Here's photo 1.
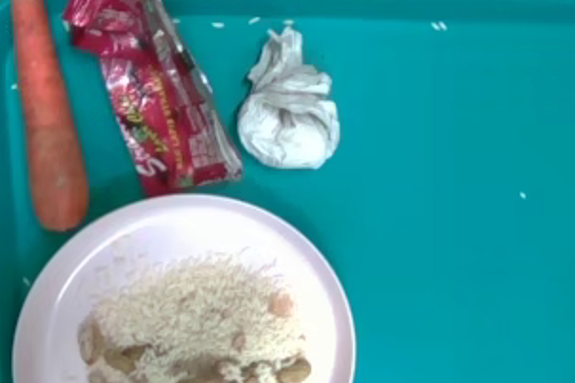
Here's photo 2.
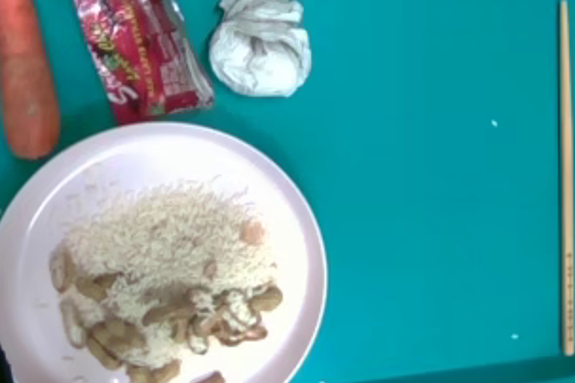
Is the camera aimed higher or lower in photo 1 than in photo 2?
Higher.
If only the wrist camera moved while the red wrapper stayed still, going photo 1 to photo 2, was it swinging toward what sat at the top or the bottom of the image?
The bottom.
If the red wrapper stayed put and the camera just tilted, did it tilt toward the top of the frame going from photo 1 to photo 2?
No.
